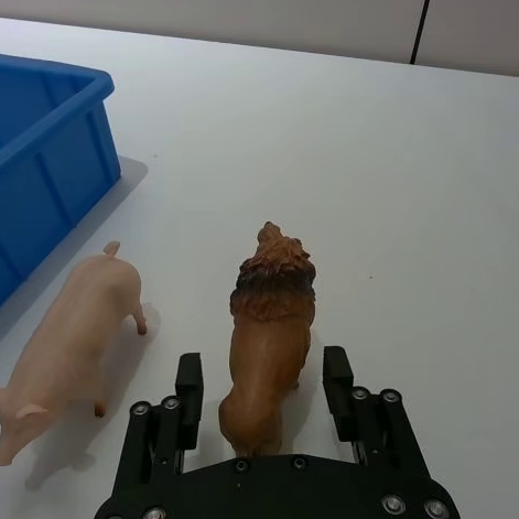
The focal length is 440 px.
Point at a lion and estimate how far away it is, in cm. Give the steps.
Position in the image: (273, 333)
Endpoints: (231, 336), (310, 344)
Span in pixels = sqrt((310 - 231)^2 + (344 - 336)^2) = 79 px
Actual span: about 3.0 cm
Depth = focal length * actual span / span in pixels = 440 * 3.0 / 79 = 16.7 cm
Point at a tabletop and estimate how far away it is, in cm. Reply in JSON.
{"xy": [451, 188], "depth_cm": 28.9}
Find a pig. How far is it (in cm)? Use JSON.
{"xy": [77, 337], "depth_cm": 16.9}
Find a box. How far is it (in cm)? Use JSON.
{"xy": [0, 222], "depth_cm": 21.5}
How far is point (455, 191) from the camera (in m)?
0.29
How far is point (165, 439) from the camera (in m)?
0.13
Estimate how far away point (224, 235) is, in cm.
26.7
